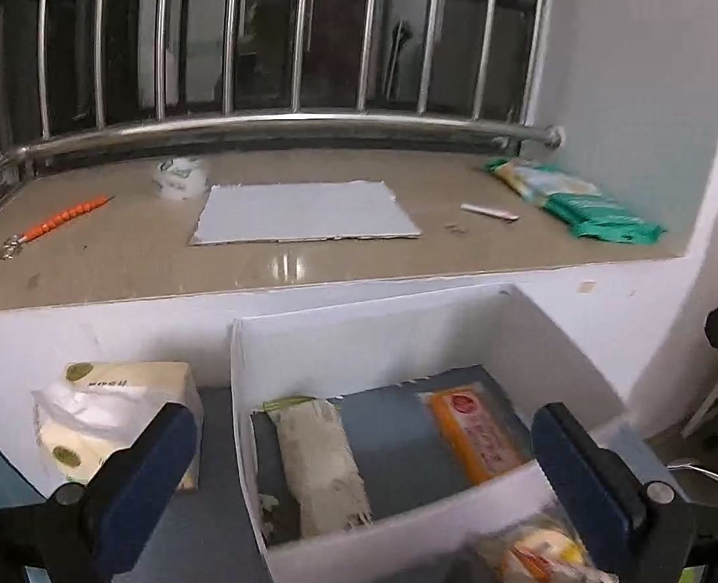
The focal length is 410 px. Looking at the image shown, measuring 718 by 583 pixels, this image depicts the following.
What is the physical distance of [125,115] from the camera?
2.055 feet

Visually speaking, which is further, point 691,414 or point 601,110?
point 691,414

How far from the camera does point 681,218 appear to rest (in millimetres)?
547

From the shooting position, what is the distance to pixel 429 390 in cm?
43.2

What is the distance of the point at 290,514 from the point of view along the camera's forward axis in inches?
11.49

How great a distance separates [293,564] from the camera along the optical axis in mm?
182

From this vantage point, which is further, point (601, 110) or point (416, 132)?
point (416, 132)

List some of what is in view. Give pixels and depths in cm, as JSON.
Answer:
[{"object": "grey sheet", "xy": [302, 222], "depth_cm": 49.7}, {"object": "tissue pack", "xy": [110, 419], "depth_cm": 25.7}, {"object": "orange flatbread pack", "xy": [475, 432], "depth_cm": 37.1}, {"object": "stone ledge", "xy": [123, 260], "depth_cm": 39.6}, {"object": "pale green-topped snack pack", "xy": [320, 466], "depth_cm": 30.4}, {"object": "white box", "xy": [415, 548], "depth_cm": 22.7}]

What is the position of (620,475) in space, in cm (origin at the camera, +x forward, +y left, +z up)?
(6.8, -5.6, -4.0)

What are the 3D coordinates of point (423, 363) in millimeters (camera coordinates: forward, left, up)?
(433, -69, -78)

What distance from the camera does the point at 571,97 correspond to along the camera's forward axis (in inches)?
30.33

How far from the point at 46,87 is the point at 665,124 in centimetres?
114.8

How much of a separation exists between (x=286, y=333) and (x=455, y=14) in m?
0.755

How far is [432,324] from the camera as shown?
15.97 inches

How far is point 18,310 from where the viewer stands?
0.305 meters

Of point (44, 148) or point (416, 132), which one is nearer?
point (44, 148)

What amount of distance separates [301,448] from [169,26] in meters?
0.725

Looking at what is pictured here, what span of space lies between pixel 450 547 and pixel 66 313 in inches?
15.59
